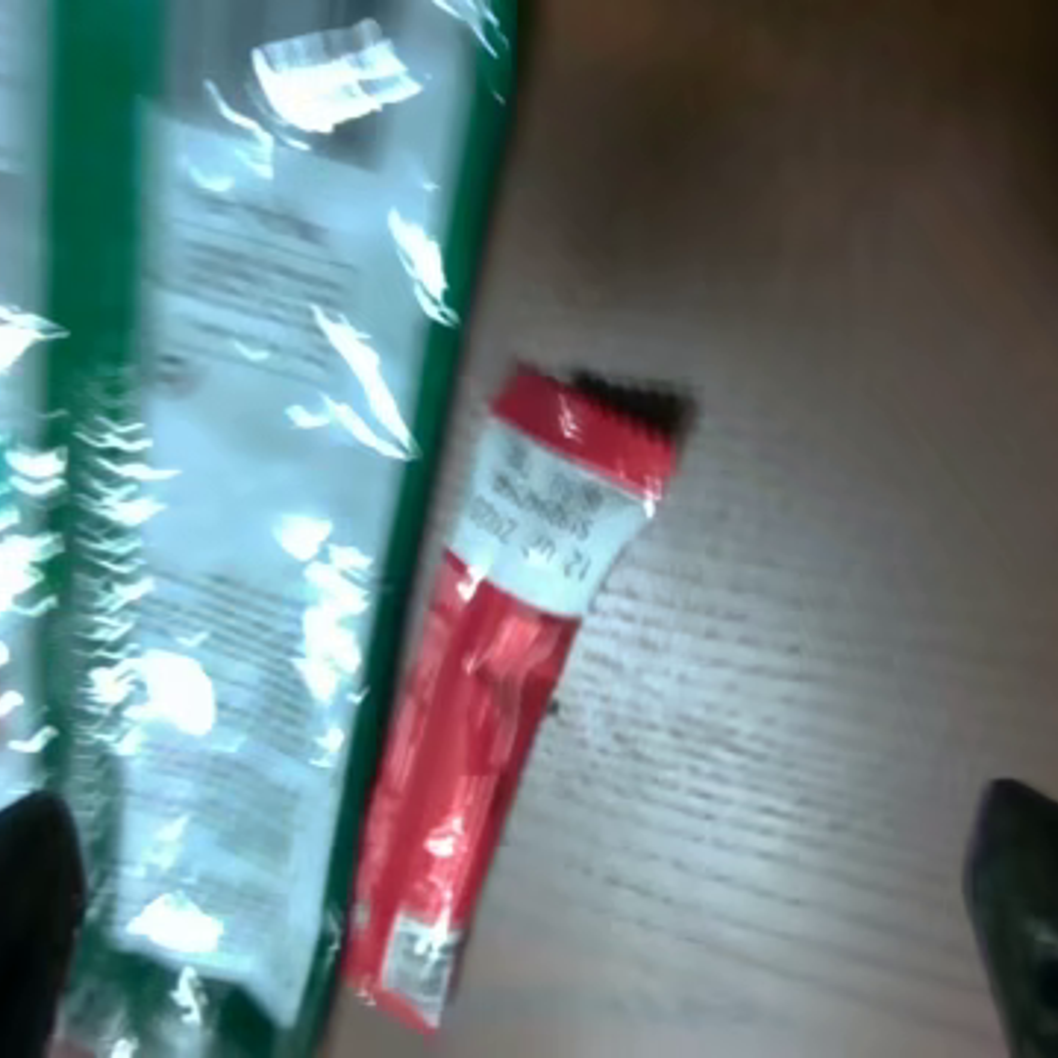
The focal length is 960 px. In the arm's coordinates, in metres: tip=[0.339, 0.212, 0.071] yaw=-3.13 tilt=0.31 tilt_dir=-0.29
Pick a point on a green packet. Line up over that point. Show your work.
Green packet: pixel (142, 204)
Spot straight below the gripper: (647, 570)
Error right in the image ≈ -0.083 m
Error up in the image ≈ 0.062 m
Image right, in the arm's axes = (cos(yaw), sin(yaw)) = (cos(-3.13), sin(-3.13)) = (-1.000, -0.012)
Image up, in the arm's axes = (-sin(yaw), cos(yaw)) = (0.012, -1.000)
Move = error right × image right + error up × image up = -0.083 × (-1.000, -0.012) + 0.062 × (0.012, -1.000) = (0.084, -0.061) m
New position = tip + move = (0.339, 0.212) + (0.084, -0.061) = (0.423, 0.151) m
Length of the move = √(0.084² + (-0.061)²) = 0.104 m
Lined up before the move (within 0.02 m)? 0.104 ≥ 0.02, so no
